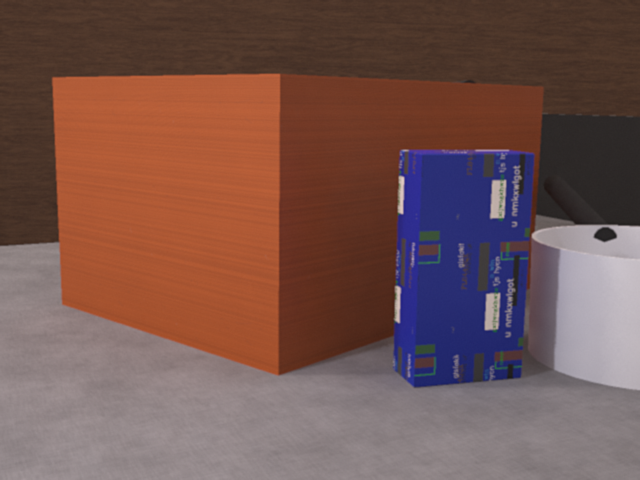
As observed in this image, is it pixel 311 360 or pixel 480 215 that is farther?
pixel 311 360

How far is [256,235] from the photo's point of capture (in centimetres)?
59.4

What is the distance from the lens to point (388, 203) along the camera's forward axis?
0.672 metres

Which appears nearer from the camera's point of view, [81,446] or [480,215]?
[81,446]

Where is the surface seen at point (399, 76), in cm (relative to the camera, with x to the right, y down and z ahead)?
(37.6, -77.3, 379.2)

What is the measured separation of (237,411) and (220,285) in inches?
5.09

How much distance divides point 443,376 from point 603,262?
0.141 m

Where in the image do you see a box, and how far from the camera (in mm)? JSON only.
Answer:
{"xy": [461, 265], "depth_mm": 568}

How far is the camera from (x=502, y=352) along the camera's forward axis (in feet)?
1.935

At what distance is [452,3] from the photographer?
3780 mm

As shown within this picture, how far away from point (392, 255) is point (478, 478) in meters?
0.275

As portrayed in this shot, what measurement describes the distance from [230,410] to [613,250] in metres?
0.390

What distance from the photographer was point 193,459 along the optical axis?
456 millimetres

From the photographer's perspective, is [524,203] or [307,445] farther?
[524,203]

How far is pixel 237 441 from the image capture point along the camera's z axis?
1.578 feet

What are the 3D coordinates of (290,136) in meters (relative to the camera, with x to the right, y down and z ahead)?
(-0.021, -0.074, 0.574)

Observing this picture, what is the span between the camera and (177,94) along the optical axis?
25.02 inches

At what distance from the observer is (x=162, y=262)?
675 mm
